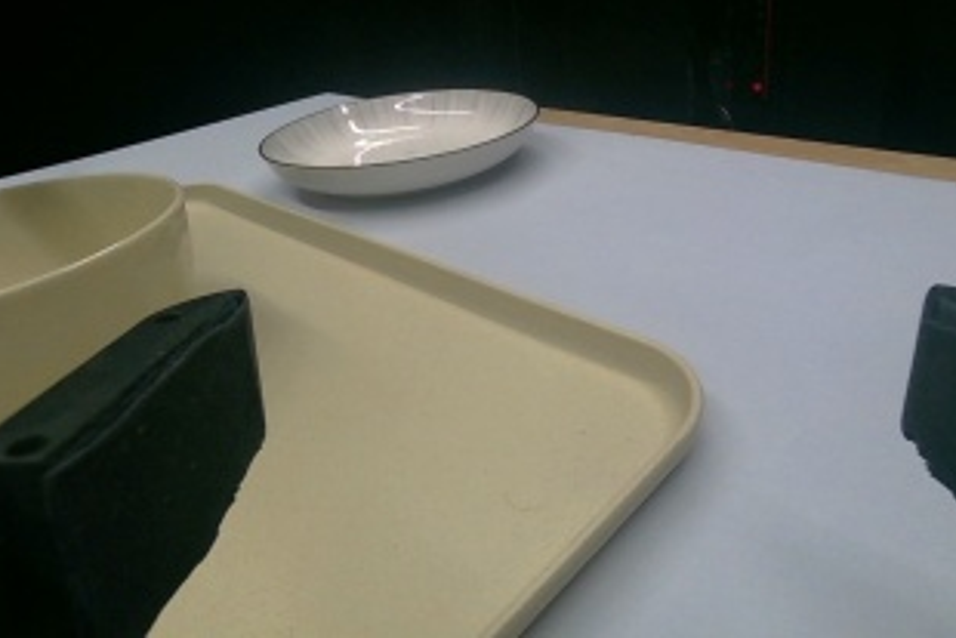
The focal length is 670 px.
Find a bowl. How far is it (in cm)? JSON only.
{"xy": [359, 146], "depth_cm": 48.3}
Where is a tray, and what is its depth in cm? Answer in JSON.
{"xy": [485, 420], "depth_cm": 20.2}
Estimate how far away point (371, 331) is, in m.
0.255
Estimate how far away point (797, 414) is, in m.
0.195
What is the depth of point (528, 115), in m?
0.418
